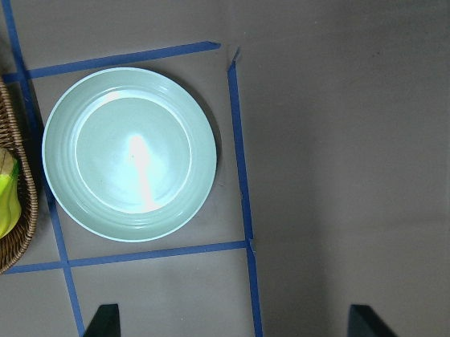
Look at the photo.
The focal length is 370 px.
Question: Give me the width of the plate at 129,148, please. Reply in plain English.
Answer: About 19.6 cm.

